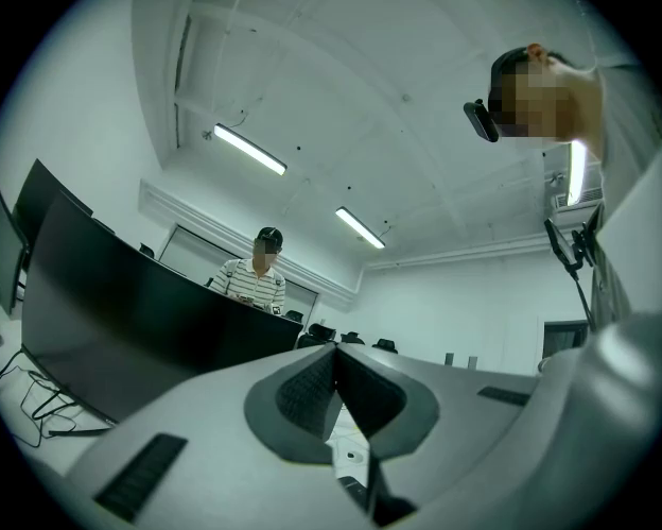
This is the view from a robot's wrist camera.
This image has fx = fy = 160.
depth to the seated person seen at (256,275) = 101 cm
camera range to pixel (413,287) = 315 cm
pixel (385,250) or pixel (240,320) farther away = pixel (385,250)
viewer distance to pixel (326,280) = 351 cm
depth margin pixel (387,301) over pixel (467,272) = 110 cm
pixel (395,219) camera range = 299 cm
